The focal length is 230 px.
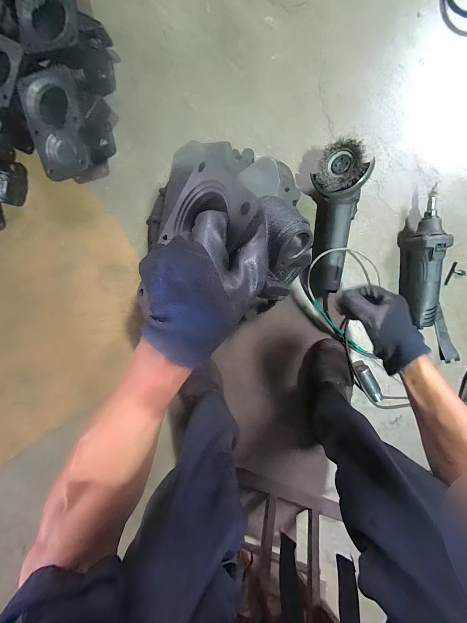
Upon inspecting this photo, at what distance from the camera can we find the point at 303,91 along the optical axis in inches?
19.77

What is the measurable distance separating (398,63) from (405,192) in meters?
0.26

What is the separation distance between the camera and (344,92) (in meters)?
0.51

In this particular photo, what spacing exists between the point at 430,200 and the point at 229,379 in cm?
59.9

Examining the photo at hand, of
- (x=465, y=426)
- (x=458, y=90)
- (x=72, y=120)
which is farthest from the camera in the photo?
(x=458, y=90)

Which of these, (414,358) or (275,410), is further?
(275,410)

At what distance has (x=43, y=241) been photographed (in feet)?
1.93

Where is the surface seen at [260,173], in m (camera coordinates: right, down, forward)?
(0.042, -0.218, 0.367)

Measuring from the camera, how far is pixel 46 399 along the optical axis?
0.65 m

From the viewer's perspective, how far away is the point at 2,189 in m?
0.53

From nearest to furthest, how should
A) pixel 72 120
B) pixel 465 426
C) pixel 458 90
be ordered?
pixel 465 426 < pixel 72 120 < pixel 458 90

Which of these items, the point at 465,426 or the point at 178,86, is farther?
the point at 178,86

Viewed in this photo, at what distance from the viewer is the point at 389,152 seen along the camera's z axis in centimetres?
50.6

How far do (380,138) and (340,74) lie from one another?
164mm

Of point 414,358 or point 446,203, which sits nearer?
point 414,358

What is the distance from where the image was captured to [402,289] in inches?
21.20

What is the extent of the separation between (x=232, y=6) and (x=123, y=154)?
39.6cm

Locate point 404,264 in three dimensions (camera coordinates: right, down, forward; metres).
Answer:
(0.392, -0.107, 0.530)

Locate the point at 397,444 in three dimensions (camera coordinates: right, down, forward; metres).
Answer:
(0.408, 0.330, 0.575)

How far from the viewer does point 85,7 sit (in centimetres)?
52.3

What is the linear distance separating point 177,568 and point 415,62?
2.992 feet

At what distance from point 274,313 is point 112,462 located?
1.534 ft

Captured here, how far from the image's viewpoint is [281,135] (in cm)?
52.4
